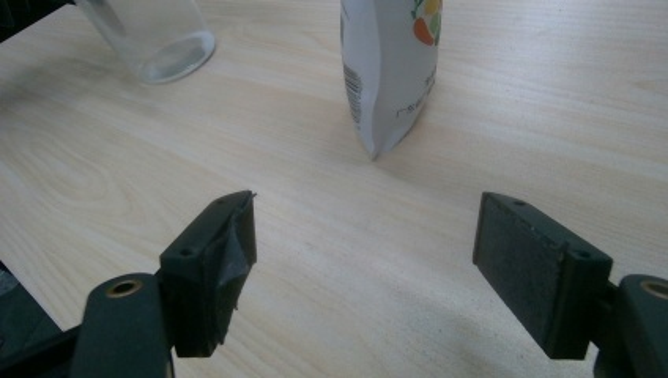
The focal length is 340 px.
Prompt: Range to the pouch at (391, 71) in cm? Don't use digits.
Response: Fifteen centimetres.

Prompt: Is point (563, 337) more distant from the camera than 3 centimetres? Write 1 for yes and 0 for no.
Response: 1

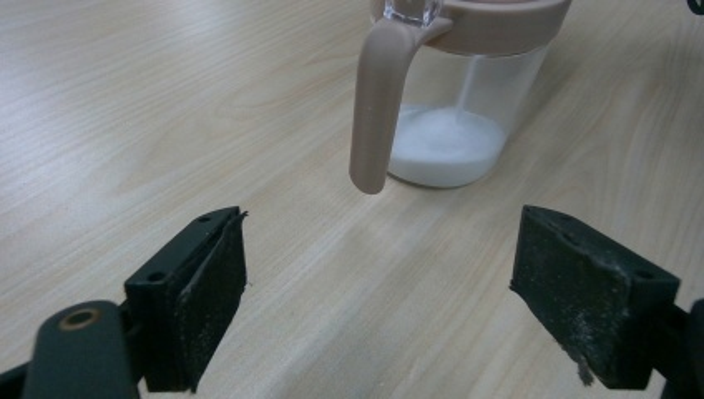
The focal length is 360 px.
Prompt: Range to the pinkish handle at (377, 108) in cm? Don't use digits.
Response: Thirteen centimetres.

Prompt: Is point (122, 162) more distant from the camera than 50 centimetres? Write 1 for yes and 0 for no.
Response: 0

